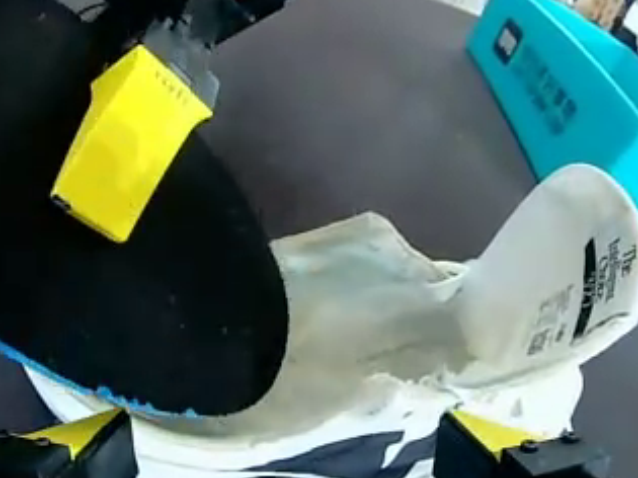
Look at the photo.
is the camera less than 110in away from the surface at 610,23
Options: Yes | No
No
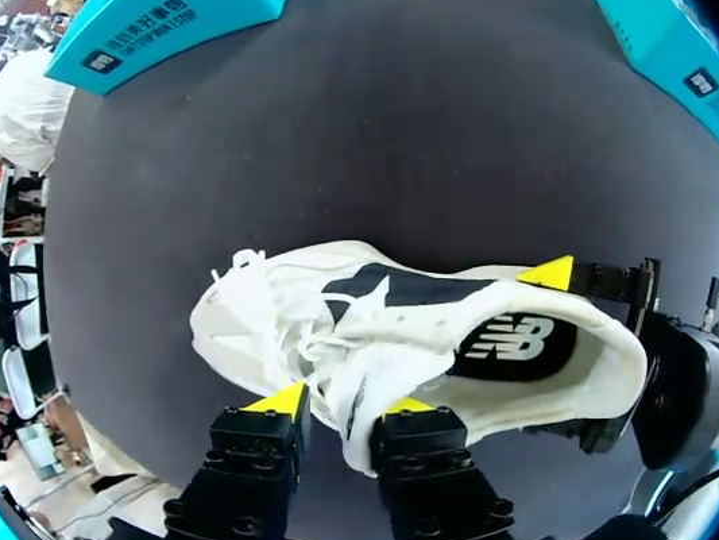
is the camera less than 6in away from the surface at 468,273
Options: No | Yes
No
